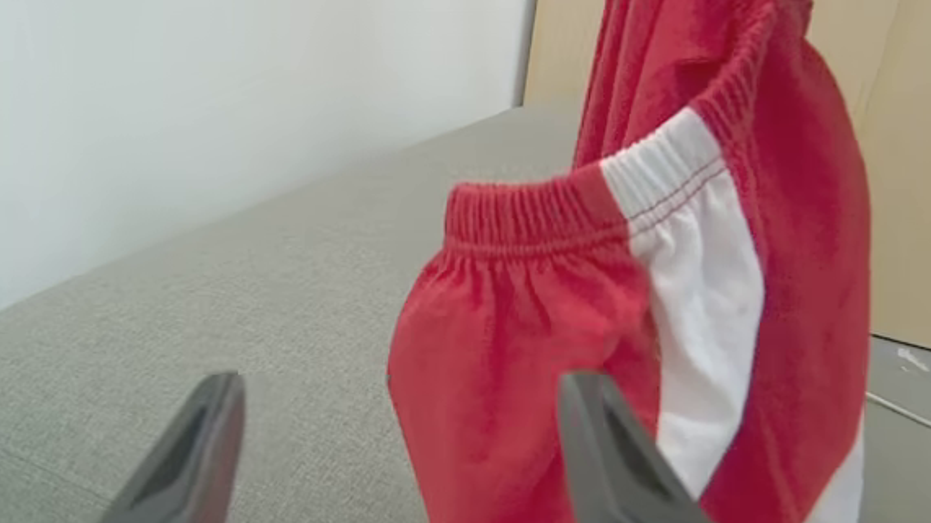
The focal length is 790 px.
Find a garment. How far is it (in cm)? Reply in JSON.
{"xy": [659, 268], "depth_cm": 18.6}
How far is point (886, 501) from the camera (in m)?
0.994
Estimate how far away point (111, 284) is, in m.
0.548
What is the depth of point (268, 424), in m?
0.424
